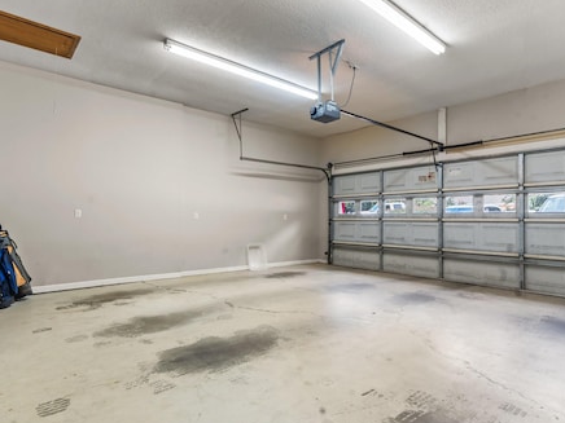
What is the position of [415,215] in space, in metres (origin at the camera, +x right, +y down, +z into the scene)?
(2.83, 0.09, 6.78)

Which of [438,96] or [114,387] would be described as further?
[438,96]

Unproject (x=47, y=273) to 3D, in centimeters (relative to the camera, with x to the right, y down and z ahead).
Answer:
(-360, 97, 547)

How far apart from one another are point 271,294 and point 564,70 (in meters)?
5.51

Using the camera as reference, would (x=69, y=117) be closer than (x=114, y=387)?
No

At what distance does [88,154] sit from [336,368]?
543 cm

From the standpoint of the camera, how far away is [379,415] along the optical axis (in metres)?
1.88

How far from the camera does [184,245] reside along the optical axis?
689cm

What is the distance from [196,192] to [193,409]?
5417 mm

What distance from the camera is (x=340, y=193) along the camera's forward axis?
8502 millimetres

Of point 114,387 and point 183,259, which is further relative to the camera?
point 183,259

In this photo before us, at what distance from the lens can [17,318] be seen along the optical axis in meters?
4.02

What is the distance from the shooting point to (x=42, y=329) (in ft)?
11.9

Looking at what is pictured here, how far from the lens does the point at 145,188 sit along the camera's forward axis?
6437 mm

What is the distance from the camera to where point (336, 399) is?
208cm

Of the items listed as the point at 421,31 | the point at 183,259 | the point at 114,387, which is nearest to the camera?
the point at 114,387

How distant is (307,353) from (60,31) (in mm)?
4697

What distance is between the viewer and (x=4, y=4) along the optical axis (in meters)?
3.81

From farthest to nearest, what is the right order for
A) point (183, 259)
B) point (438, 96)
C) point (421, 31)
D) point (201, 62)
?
point (183, 259), point (438, 96), point (201, 62), point (421, 31)

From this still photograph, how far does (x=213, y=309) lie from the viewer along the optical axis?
14.0ft

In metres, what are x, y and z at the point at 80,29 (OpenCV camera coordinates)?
(-2.36, -2.17, 4.22)

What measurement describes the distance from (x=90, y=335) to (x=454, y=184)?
609 centimetres

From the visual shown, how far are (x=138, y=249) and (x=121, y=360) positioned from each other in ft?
12.5
